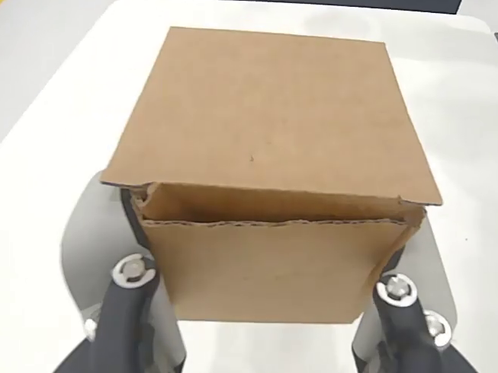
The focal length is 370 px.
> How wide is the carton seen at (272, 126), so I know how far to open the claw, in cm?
8.2 cm.
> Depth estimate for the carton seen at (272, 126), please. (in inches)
4.0 in.
